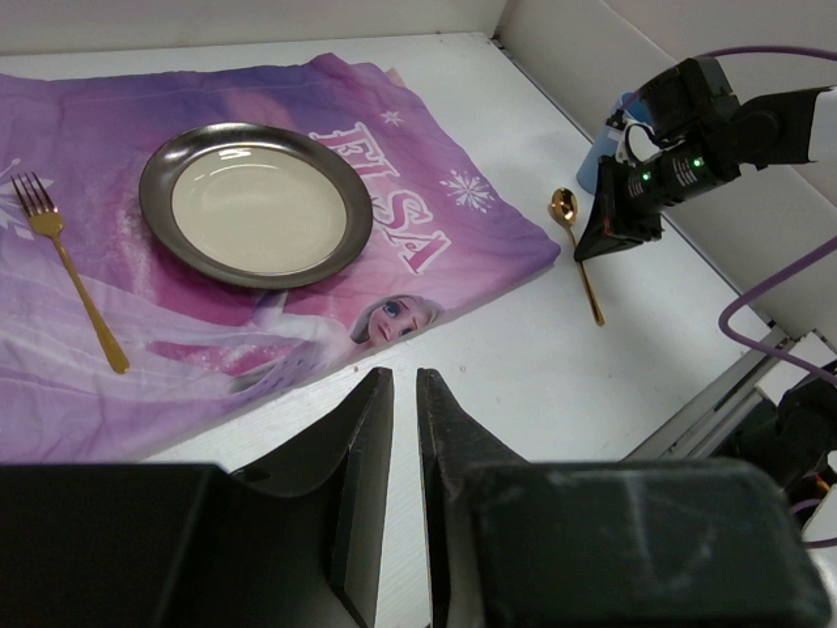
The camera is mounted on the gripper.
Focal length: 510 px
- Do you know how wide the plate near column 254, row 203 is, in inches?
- 8.7 in
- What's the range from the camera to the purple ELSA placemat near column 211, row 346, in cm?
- 42.5 cm
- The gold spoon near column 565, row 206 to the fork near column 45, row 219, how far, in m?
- 0.581 m
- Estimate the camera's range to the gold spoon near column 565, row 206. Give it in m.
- 0.688 m
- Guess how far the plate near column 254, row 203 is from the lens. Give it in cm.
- 52.5 cm
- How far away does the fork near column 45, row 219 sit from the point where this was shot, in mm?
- 441 mm
